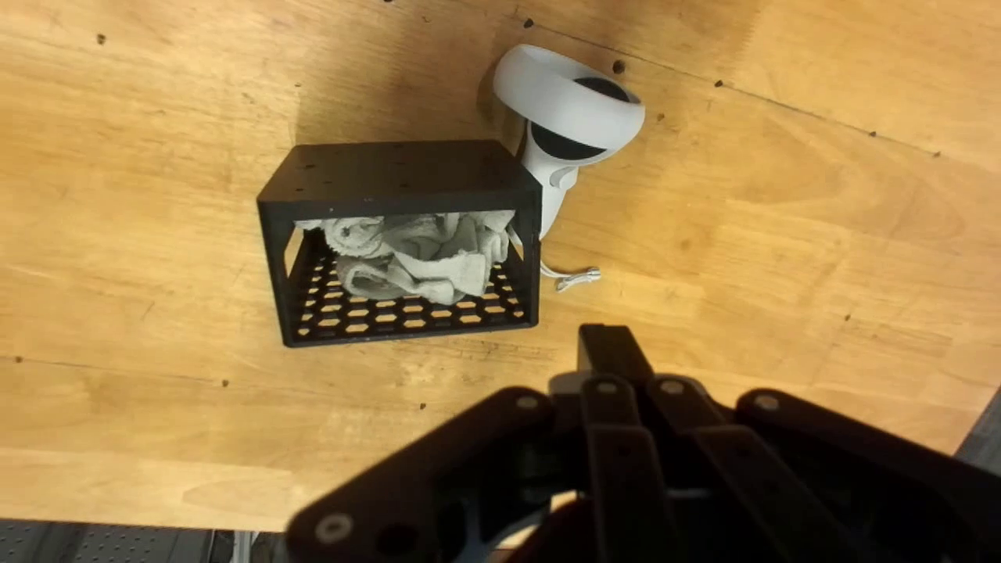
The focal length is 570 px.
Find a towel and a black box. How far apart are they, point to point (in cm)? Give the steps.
Towel: pixel (411, 255), depth ~ 30.4 cm
Black box: pixel (435, 177), depth ~ 30.2 cm
Gap in the image plane ~ 4.3 cm
Depth gap = 30.4 - 30.2 = 0.2 cm
Distance = sqrt(gap in the image plane**2 + depth gap**2) = sqrt(4.3**2 + 0.2**2) = 4.3 cm
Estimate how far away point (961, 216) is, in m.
0.50
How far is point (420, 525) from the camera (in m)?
0.09
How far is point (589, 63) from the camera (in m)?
0.39
